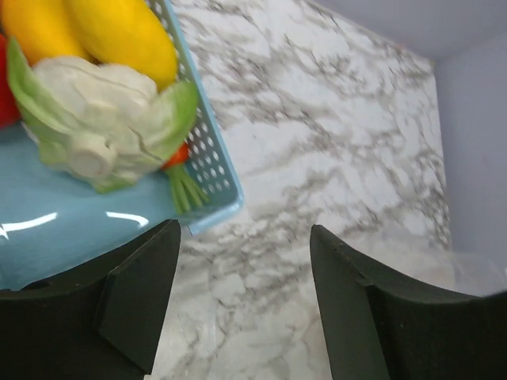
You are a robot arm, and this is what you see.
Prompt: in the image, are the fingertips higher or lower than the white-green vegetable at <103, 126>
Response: lower

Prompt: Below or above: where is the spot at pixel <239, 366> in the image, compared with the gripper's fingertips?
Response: below

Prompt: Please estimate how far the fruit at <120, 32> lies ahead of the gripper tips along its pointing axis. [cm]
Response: 16.2 cm

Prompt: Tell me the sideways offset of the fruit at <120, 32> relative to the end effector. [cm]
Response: left: 9.6 cm

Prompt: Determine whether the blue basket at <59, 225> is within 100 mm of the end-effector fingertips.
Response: no

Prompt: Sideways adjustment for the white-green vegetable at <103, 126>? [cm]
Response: left: 10.4 cm

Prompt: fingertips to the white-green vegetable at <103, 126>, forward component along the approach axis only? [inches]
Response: 3.9 in

